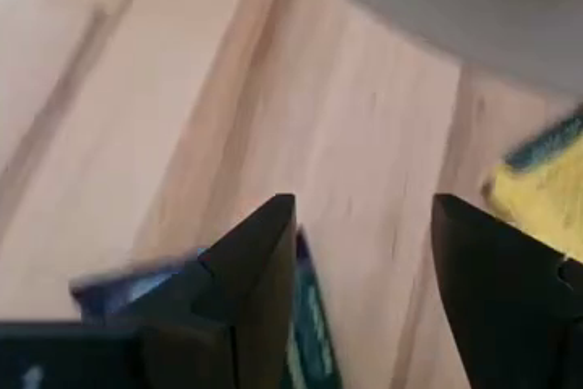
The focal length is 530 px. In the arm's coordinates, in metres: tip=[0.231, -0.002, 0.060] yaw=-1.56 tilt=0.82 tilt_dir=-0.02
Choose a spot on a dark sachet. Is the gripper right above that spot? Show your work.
Dark sachet: at (311, 326)
Where the gripper would land: (344, 283)
Error right in the picture ~ -0.010 m
Error up in the picture ~ -0.014 m
Picture right, in the arm's axes = (cos(yaw), sin(yaw)) = (cos(-1.56), sin(-1.56)) = (0.011, -1.000)
Picture up, in the arm's axes = (-sin(yaw), cos(yaw)) = (1.000, 0.011)
Move = error right * picture right + error up * picture up = -0.010 * (0.011, -1.000) + (-0.014) * (1.000, 0.011) = (-0.014, 0.010) m
Target = tip + move = (0.231, -0.002) + (-0.014, 0.010) = (0.217, 0.008) m
Length of the move = sqrt((-0.014)**2 + 0.010**2) = 0.017 m
Lined up (within 0.02 m)? 0.017 < 0.02, so yes
